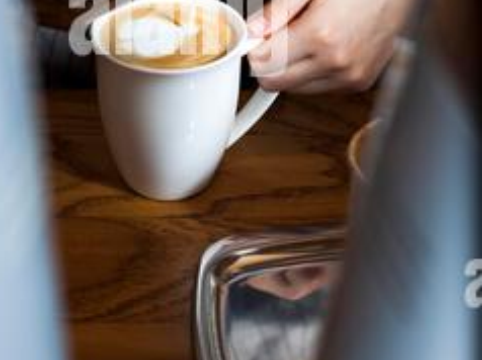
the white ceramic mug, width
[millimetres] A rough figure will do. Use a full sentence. For the white ceramic mug, the width is 87 millimetres.
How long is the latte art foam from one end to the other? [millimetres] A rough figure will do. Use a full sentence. Measured along its longest side, the latte art foam is about 72 millimetres.
